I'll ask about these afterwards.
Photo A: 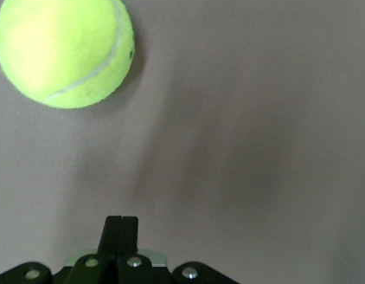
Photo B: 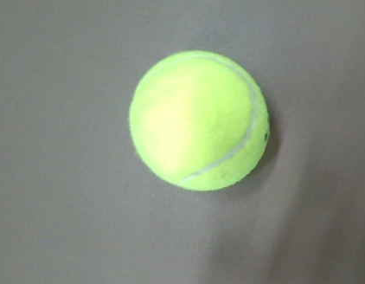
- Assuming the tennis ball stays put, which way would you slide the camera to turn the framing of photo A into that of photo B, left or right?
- Left
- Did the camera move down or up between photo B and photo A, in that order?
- Down
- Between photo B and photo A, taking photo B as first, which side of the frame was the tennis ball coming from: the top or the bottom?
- The bottom
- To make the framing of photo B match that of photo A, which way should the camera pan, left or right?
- Right
